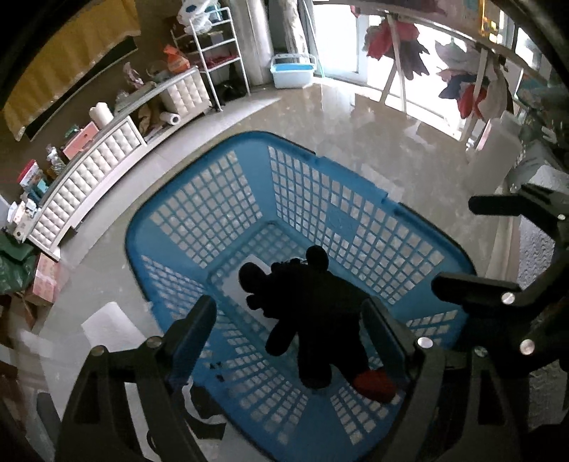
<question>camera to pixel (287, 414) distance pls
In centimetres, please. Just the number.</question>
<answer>12.0</answer>
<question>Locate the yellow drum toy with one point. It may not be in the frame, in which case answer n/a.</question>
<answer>n/a</answer>
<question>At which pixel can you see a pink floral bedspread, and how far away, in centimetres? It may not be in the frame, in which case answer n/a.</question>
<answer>n/a</answer>
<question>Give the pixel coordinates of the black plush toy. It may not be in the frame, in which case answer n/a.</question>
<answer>(313, 306)</answer>
